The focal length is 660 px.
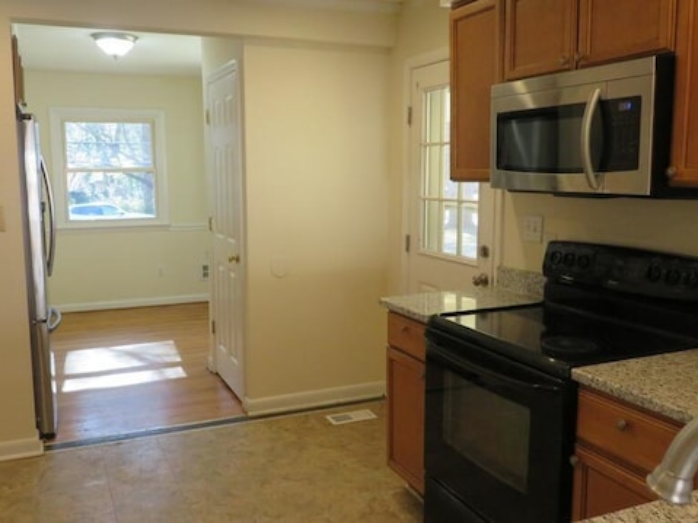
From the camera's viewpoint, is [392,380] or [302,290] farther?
[302,290]

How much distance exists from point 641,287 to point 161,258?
5.56m

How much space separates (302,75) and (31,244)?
1.70 m

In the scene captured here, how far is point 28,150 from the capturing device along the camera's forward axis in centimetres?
313

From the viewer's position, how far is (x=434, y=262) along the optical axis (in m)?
3.55

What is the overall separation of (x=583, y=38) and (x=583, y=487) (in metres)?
1.37

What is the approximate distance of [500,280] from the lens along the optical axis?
301 cm

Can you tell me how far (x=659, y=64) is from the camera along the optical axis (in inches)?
73.3

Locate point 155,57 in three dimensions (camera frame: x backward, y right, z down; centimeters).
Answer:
(-564, -169, -177)

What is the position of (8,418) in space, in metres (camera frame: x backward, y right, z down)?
(-3.15, -1.67, 0.77)

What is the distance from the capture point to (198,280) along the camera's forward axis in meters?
7.11

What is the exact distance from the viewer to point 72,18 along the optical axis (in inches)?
120

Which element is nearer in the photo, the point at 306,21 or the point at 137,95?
the point at 306,21

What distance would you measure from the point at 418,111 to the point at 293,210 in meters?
0.89

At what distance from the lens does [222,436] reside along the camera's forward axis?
11.3ft

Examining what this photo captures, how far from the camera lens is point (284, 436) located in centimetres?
346

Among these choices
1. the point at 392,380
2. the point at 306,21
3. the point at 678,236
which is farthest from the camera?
the point at 306,21

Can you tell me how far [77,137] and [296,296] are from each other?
12.9ft

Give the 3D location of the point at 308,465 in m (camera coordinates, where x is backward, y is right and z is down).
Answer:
(-3.12, -0.20, 0.97)

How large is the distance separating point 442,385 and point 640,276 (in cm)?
76

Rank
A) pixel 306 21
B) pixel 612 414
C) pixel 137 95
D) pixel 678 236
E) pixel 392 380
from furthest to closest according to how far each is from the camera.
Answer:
1. pixel 137 95
2. pixel 306 21
3. pixel 392 380
4. pixel 678 236
5. pixel 612 414

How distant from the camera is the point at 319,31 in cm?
360

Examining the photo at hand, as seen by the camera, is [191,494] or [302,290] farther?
[302,290]
